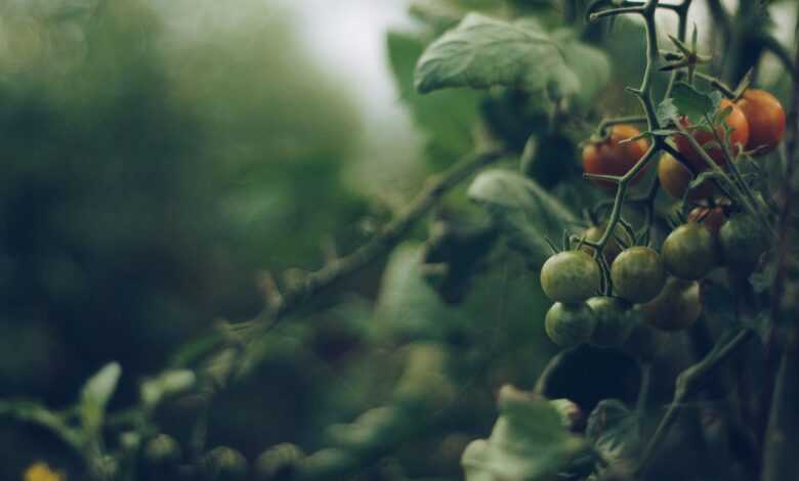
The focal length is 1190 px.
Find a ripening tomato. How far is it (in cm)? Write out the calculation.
Pixel: (709, 137)
Opposite edges: (683, 156), (746, 120)
Size in pixels = √((746 − 683)² + (156 − 120)²) = 73 px
Actual size ≈ 2.9 cm
Depth = focal length × actual size / size in pixels = 1190 × 2.9 / 73 = 47.3 cm
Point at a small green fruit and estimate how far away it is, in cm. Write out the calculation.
Pixel: (571, 276)
Opposite edges: (541, 280), (600, 273)
Size in pixels = √((600 − 541)² + (280 − 273)²) = 59 px
Actual size ≈ 2.3 cm
Depth = focal length × actual size / size in pixels = 1190 × 2.3 / 59 = 46.4 cm
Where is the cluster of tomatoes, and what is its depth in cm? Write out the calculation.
Pixel: (678, 253)
Opposite edges: (568, 345), (774, 97)
Size in pixels = √((774 − 568)² + (345 − 97)²) = 322 px
Actual size ≈ 12.6 cm
Depth = focal length × actual size / size in pixels = 1190 × 12.6 / 322 = 46.6 cm
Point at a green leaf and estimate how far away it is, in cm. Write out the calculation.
Pixel: (508, 58)
Opposite edges: (422, 56), (606, 62)
Size in pixels = √((606 − 422)² + (62 − 56)²) = 184 px
Actual size ≈ 8.1 cm
Depth = focal length × actual size / size in pixels = 1190 × 8.1 / 184 = 52.4 cm
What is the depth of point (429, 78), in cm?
51.9
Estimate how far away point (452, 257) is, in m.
0.646
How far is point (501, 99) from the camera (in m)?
0.661
